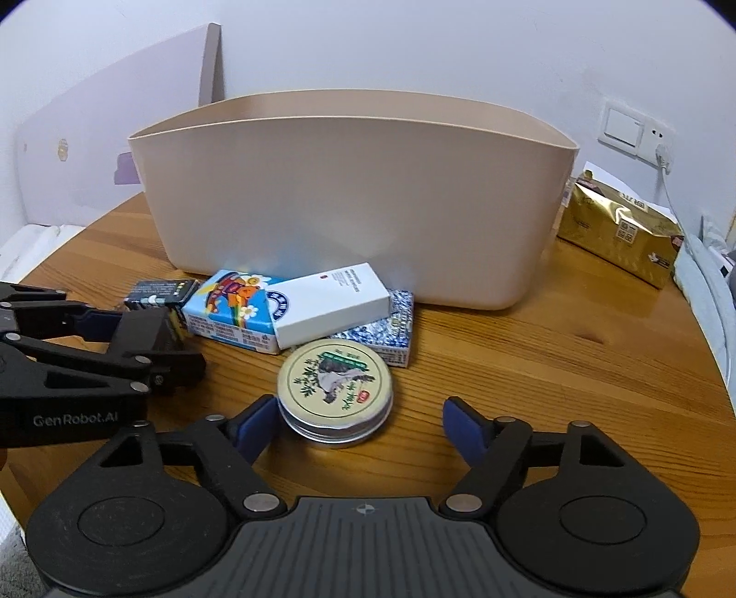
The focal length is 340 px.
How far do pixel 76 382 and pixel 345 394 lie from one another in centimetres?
11.0

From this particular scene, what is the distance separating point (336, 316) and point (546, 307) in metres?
0.157

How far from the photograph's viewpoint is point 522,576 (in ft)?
0.123

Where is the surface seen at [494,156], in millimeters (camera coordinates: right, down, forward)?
(58, -76, 135)

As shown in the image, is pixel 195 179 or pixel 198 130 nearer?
pixel 198 130

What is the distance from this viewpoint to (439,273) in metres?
0.191

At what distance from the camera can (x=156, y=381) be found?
13.7 cm

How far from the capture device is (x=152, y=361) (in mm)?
138

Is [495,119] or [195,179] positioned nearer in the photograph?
[195,179]

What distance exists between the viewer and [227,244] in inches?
7.94

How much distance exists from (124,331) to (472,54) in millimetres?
630

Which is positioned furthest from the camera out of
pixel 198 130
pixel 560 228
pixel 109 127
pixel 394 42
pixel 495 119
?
pixel 109 127

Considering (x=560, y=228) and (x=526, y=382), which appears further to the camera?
(x=560, y=228)

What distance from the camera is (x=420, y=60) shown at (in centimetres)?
47.1

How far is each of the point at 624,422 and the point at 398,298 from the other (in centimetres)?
15.6

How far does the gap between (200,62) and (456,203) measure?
72.3 cm

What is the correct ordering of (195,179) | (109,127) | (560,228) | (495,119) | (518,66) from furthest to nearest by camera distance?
(109,127) → (518,66) → (560,228) → (495,119) → (195,179)

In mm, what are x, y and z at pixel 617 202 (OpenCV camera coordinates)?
(243, -117, 252)

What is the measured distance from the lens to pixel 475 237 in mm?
170

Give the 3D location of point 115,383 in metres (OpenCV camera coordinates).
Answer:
(-0.090, 0.022, 0.098)

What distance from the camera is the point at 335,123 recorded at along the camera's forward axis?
135 mm

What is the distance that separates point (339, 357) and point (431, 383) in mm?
52

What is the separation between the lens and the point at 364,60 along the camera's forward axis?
498 mm
